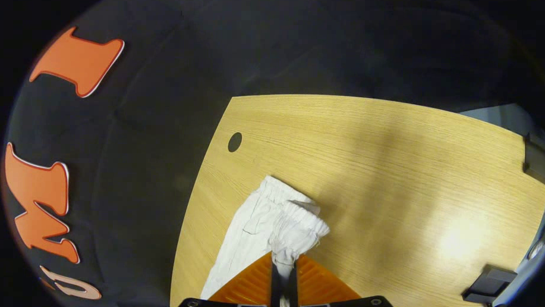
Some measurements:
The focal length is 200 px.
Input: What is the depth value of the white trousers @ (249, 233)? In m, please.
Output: About 0.298 meters.
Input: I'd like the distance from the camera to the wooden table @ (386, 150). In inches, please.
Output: Estimated at 8.3 inches.
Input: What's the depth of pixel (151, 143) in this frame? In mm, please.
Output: I'd say 372 millimeters.
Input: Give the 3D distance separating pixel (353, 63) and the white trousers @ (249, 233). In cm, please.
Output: The distance is about 61.7 centimeters.
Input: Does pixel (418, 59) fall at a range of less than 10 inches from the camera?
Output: no
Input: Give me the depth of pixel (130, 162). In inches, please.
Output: Roughly 13.5 inches from the viewpoint.
